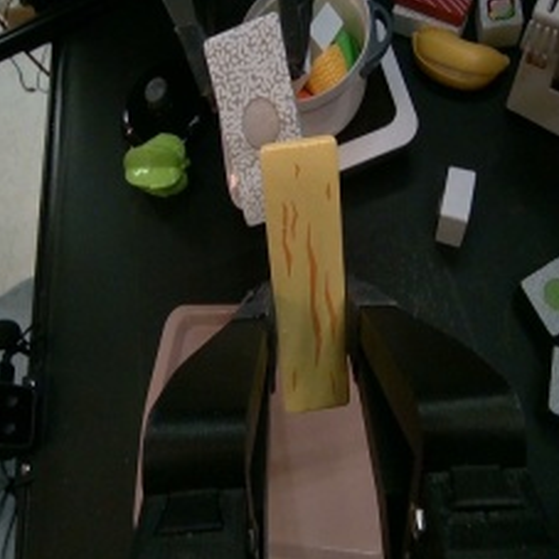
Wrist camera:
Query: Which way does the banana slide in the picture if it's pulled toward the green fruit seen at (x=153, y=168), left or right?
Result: left
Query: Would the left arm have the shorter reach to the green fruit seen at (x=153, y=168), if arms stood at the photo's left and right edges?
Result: yes
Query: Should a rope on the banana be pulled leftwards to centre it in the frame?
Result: yes
